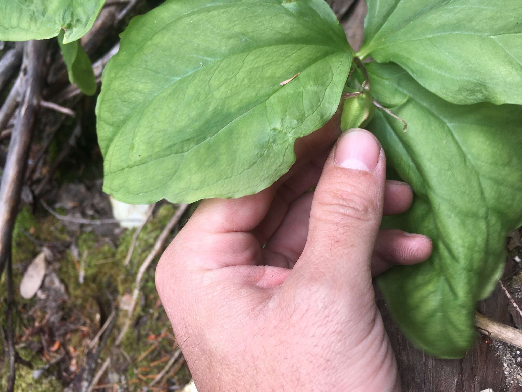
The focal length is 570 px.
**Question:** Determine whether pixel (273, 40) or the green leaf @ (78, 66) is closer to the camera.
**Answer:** pixel (273, 40)

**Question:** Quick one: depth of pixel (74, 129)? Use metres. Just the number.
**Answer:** 0.410

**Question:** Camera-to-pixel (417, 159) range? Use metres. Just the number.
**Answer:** 0.242

